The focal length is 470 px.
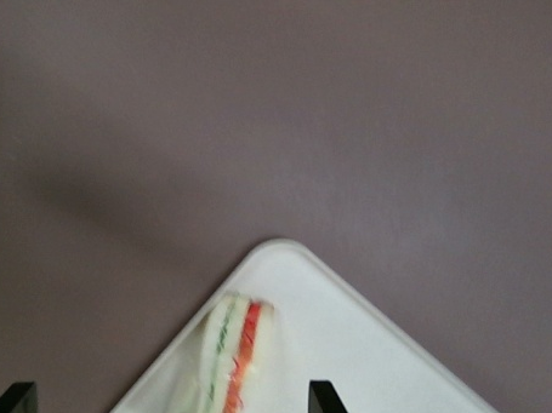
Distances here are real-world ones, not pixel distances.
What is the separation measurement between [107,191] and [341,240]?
0.194 m

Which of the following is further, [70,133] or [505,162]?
[505,162]

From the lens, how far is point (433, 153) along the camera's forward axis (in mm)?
392

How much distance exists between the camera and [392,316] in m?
0.399

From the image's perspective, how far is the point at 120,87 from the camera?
1.194 feet

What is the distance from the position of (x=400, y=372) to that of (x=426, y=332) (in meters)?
0.039

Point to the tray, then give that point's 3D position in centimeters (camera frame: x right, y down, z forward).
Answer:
[392, 386], at (9.6, 15.0, 40.1)

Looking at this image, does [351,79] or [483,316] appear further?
[483,316]

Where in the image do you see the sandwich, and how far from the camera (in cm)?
(218, 395), 36.5 cm

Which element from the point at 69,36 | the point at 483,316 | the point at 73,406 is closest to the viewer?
the point at 69,36

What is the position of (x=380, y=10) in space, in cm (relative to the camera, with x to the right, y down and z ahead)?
(8.3, -15.7, 37.9)

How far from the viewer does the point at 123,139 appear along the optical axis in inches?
14.46

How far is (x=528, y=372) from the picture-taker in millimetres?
413

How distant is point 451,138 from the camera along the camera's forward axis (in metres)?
0.393

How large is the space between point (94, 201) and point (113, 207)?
1.6 cm

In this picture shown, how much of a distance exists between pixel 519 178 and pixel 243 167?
22.7 cm

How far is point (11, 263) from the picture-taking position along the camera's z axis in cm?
36.6

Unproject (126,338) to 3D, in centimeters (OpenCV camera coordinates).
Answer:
(-12.3, 10.9, 38.0)

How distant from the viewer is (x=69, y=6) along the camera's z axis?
355 millimetres
